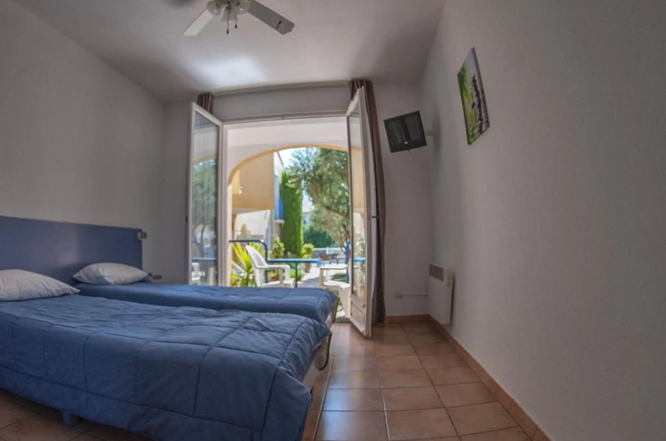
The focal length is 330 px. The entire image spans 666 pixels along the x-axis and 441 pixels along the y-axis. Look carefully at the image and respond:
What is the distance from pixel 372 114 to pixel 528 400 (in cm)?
306

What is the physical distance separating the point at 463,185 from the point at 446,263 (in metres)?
0.83

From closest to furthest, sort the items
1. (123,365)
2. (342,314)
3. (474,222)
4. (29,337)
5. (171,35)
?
(123,365) < (29,337) < (474,222) < (171,35) < (342,314)

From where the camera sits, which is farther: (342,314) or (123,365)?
(342,314)

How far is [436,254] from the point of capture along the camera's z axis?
3.55m

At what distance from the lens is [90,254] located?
117 inches

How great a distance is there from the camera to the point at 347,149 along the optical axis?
3.97m

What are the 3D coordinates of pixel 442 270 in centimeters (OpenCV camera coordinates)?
(94, 45, 302)

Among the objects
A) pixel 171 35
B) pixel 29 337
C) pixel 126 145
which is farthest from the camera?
pixel 126 145

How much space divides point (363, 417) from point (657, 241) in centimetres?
139

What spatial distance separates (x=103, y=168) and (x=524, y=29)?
359 centimetres

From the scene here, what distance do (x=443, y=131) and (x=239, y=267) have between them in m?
4.45

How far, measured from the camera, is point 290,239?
10.4 meters

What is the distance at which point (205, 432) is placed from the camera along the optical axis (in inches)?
45.4

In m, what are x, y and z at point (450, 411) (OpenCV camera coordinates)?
(0.60, 1.00, 1.79)

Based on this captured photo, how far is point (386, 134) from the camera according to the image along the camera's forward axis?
366 centimetres

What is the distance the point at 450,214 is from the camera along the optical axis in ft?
9.96

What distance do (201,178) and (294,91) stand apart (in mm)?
1534

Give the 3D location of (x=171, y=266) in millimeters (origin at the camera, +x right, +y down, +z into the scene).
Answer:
(-2041, 577, 4016)

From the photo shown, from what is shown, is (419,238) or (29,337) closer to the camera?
(29,337)

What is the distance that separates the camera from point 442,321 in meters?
2.97

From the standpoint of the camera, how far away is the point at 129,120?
11.8ft

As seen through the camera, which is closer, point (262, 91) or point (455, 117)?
point (455, 117)
